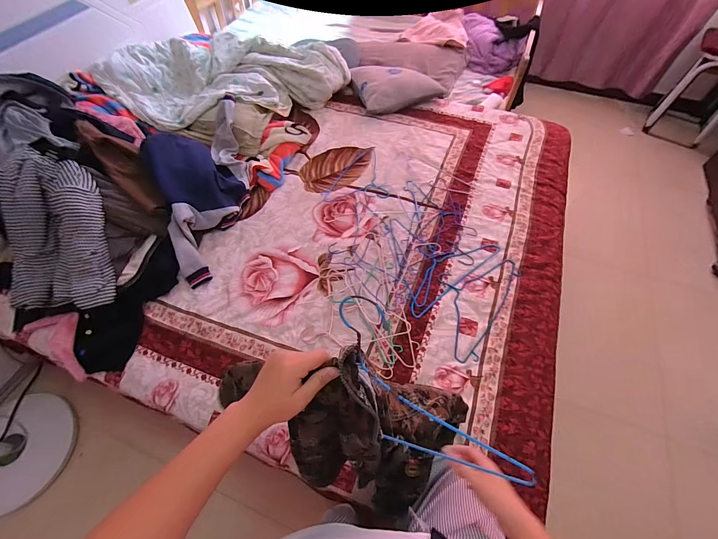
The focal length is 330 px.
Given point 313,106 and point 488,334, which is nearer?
point 488,334

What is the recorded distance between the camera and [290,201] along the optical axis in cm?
132.0

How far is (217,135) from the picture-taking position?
1.375 m

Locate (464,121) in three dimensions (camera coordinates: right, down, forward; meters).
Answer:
(0.519, -0.730, 1.611)

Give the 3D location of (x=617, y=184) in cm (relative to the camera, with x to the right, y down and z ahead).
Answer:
(160.3, -52.5, 202.3)

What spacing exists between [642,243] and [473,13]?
73.49 inches

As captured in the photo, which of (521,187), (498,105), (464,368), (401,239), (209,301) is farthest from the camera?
(498,105)

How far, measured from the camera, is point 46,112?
1127 millimetres

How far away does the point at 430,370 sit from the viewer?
96.1cm

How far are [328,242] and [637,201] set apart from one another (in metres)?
1.977

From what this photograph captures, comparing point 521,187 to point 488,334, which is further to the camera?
point 521,187

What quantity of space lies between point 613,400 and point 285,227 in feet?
5.257

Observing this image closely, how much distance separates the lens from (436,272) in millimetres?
1146

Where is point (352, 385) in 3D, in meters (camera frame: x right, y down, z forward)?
(-0.007, 0.129, 0.363)

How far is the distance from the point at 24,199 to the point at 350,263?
3.302ft

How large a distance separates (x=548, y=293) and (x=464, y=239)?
0.335 m

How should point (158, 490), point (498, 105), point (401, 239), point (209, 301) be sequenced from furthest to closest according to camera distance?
point (498, 105) → point (401, 239) → point (209, 301) → point (158, 490)

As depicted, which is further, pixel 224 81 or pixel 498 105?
pixel 498 105

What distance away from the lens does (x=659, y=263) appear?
1815 millimetres

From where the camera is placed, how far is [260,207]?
1.313m

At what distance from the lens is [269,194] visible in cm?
135.0

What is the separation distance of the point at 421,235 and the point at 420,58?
1265mm

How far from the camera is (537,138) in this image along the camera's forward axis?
1.568 m
